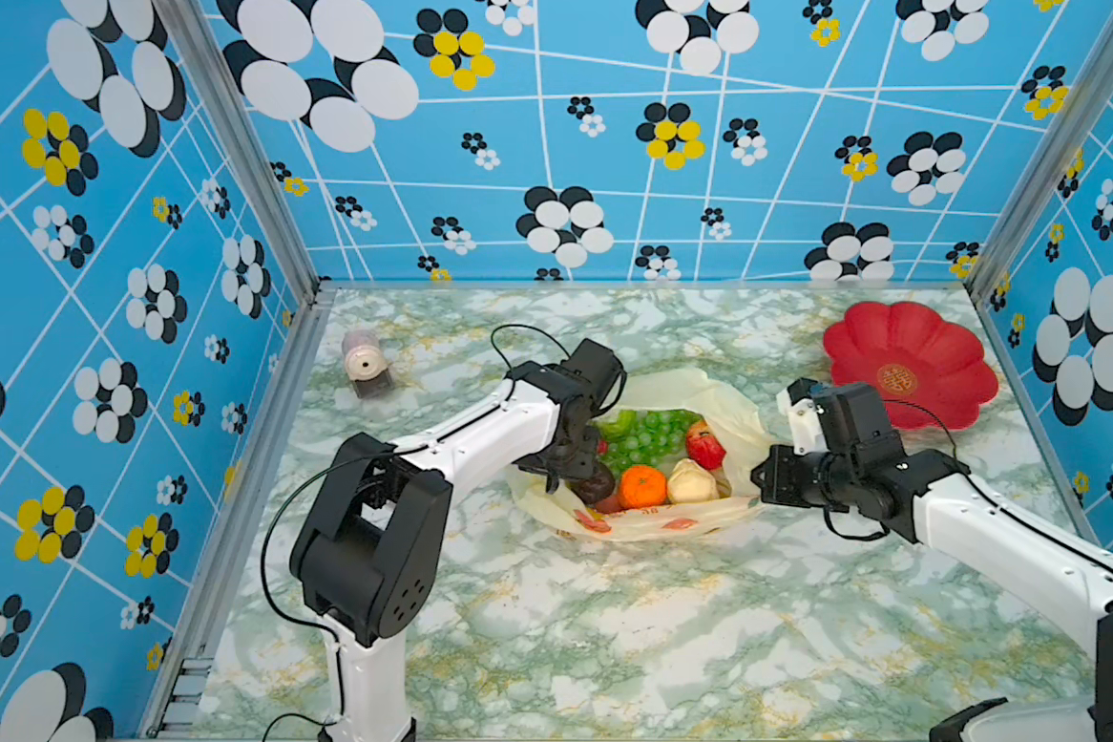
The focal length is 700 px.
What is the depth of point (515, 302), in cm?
120.1
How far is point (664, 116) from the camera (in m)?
1.032
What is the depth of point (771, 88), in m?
0.992
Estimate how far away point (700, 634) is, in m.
0.856
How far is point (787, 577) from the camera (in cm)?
90.1
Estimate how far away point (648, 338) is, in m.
1.159
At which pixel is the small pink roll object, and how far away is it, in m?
(365, 355), 1.029 m
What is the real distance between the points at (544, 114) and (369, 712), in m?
0.784
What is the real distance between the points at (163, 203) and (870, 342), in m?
1.033
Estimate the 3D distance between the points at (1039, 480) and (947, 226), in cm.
42.9
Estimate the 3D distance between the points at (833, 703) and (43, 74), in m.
1.064
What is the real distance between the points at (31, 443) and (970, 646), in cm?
104.3
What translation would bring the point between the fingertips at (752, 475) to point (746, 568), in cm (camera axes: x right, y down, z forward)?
-0.3, 12.5, 2.1
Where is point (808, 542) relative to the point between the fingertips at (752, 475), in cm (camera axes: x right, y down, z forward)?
8.3, 9.7, 4.0
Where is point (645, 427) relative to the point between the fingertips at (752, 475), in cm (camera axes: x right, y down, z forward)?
-12.8, -4.9, 10.2
